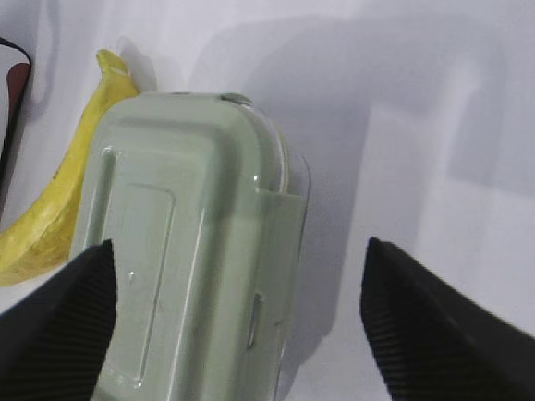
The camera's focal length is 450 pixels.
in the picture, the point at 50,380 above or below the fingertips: Below
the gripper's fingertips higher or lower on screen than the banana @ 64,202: Lower
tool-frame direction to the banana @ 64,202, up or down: Down
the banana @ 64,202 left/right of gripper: Left
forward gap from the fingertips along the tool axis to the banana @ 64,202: 12.7 cm
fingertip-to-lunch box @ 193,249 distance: 3.6 cm
